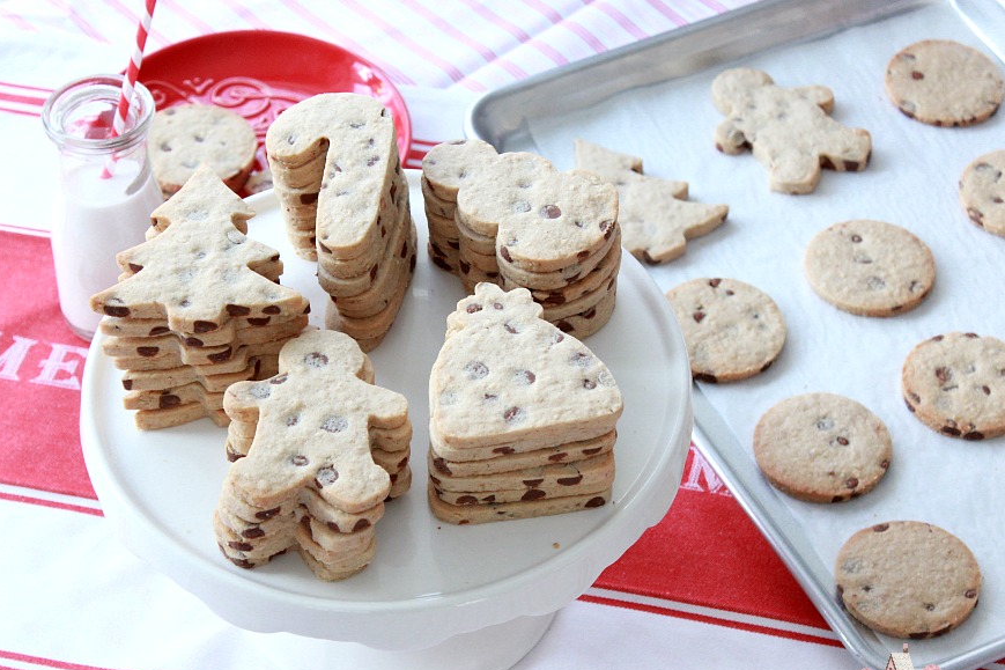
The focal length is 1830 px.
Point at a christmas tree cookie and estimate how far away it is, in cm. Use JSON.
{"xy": [650, 205], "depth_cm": 98.3}
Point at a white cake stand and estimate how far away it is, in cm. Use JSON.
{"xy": [419, 556], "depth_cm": 73.4}
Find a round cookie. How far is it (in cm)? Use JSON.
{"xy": [908, 579], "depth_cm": 83.1}
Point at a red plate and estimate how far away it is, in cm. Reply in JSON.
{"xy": [266, 76], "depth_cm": 106.2}
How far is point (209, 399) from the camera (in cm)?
76.7
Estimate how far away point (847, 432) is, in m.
0.88
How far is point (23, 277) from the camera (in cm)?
97.2
